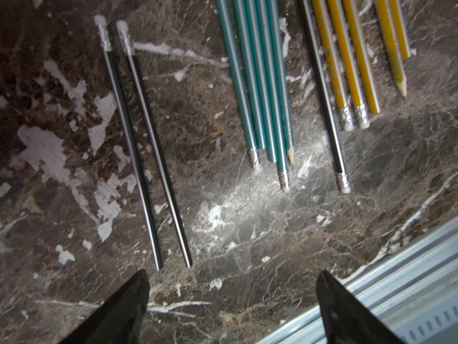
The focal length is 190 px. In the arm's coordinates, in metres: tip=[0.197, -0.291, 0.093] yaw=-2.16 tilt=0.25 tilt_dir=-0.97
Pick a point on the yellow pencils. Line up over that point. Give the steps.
Yellow pencils: pixel (350, 60)
Spot straight below the gripper: (223, 208)
Offset right in the image ≈ 0.097 m
Offset up in the image ≈ 0.113 m
Image right, in the arm's axes = (cos(yaw), sin(yaw)) = (cos(-2.16), sin(-2.16)) = (-0.556, -0.831)
Image up, in the arm's axes = (-sin(yaw), cos(yaw)) = (0.831, -0.556)
Move = offset right × image right + offset up × image up = 0.097 × (-0.556, -0.831) + 0.113 × (0.831, -0.556) = (0.040, -0.143) m
New position = tip + move = (0.197, -0.291) + (0.040, -0.143) = (0.237, -0.434) m
Length of the move = √(0.040² + (-0.143)²) = 0.148 m
Already lined up (within 0.02 m)? 0.148 ≥ 0.02, so no
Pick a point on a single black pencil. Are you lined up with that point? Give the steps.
Single black pencil: pixel (323, 97)
Spot straight below the gripper: (223, 208)
Offset right in the image ≈ 0.079 m
Offset up in the image ≈ 0.088 m
Image right, in the arm's axes = (cos(yaw), sin(yaw)) = (cos(-2.16), sin(-2.16)) = (-0.556, -0.831)
Image up, in the arm's axes = (-sin(yaw), cos(yaw)) = (0.831, -0.556)
Move = offset right × image right + offset up × image up = 0.079 × (-0.556, -0.831) + 0.088 × (0.831, -0.556) = (0.029, -0.115) m
New position = tip + move = (0.197, -0.291) + (0.029, -0.115) = (0.226, -0.406) m
Length of the move = √(0.029² + (-0.115)²) = 0.119 m
Lined up (within 0.02 m)? 0.119 ≥ 0.02, so no
